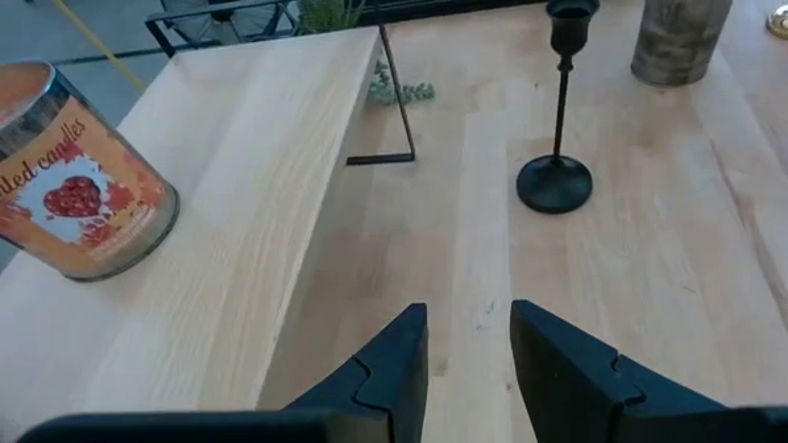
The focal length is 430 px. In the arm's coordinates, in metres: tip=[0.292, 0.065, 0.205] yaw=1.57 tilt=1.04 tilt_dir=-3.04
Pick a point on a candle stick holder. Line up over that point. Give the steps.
Candle stick holder: pixel (555, 178)
Going straight down, the gripper lands: below the image
Gap right in the image ≈ 0.076 m
Gap up in the image ≈ 0.239 m
Image right, in the arm's axes = (cos(yaw), sin(yaw)) = (cos(1.57), sin(1.57)) = (0.001, 1.000)
Image up, in the arm's axes = (-sin(yaw), cos(yaw)) = (-1.000, 0.001)
Move = gap right × image right + gap up × image up = 0.076 × (0.001, 1.000) + 0.239 × (-1.000, 0.001) = (-0.239, 0.076) m
Target = tip + move = (0.292, 0.065) + (-0.239, 0.076) = (0.053, 0.141) m
Distance to move = √((-0.239)² + 0.076²) = 0.251 m
Already lined up (within 0.02 m)? 0.251 ≥ 0.02, so no
